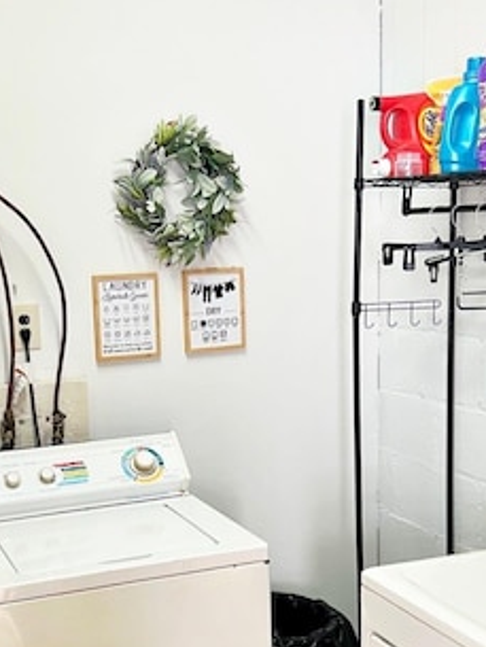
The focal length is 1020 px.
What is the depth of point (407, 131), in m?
2.322
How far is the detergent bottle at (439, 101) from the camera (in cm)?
226.4
